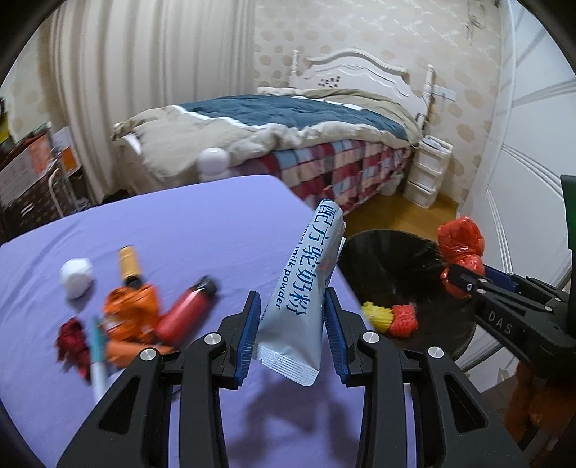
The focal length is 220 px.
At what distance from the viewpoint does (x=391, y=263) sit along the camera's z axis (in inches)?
16.11

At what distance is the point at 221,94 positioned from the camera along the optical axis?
5.935 feet

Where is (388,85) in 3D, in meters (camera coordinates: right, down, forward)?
(0.896, -1.430, 1.492)

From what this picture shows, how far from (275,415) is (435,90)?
224.5 cm

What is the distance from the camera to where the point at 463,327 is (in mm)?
250

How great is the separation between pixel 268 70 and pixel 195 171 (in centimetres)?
251.3

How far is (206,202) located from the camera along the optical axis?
0.30 m

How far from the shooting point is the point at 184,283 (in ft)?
0.63

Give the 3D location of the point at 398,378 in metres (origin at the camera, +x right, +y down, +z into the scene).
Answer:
(0.033, 0.042, 0.052)

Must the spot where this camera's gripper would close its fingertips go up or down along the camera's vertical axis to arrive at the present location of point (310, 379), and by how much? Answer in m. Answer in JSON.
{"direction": "down", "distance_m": 0.029}

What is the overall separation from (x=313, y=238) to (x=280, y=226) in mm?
160

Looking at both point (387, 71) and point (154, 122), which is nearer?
point (154, 122)

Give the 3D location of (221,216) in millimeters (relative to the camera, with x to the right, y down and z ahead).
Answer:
(-90, -34, 277)

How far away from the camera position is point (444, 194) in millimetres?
1704

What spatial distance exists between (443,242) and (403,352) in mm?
153

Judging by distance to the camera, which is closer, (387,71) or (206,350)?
(206,350)

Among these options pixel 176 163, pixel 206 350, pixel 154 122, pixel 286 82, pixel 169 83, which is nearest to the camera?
pixel 206 350

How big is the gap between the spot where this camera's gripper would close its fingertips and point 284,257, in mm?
96

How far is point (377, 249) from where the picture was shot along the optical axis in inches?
15.55

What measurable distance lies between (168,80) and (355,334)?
2.10m

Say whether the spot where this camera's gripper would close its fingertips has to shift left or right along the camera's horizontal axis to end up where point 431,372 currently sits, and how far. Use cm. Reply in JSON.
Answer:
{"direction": "right", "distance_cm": 4.6}

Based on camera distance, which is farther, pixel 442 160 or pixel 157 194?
pixel 442 160

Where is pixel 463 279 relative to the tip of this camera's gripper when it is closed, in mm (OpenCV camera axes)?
(139, -5, 4)

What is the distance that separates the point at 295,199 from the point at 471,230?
0.24 m

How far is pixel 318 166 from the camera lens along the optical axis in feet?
2.19

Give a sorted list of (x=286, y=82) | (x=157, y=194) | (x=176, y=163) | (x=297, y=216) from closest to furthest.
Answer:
(x=297, y=216) → (x=157, y=194) → (x=176, y=163) → (x=286, y=82)

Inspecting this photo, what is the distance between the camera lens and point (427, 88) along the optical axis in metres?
1.27
